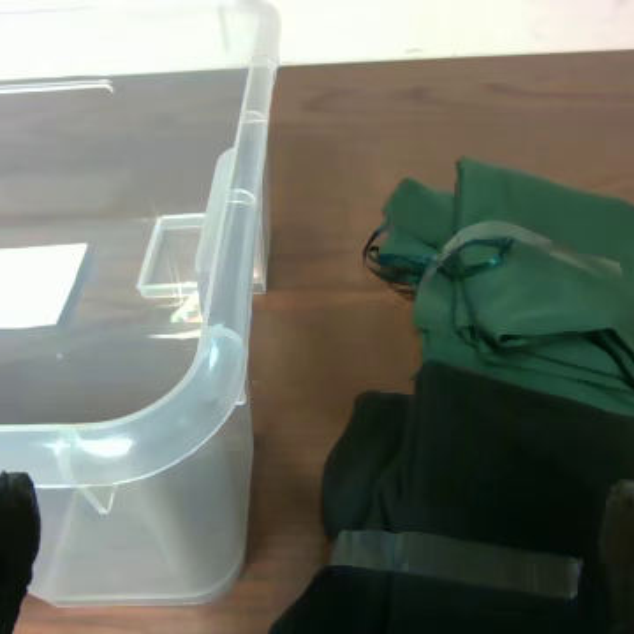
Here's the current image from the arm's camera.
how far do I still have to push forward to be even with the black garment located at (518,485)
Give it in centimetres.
8.2 cm forward.

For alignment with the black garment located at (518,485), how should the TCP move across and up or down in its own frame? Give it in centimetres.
Aligning the claw with the black garment located at (518,485) in the gripper's own frame takes 6.8 cm right and 6.3 cm down.

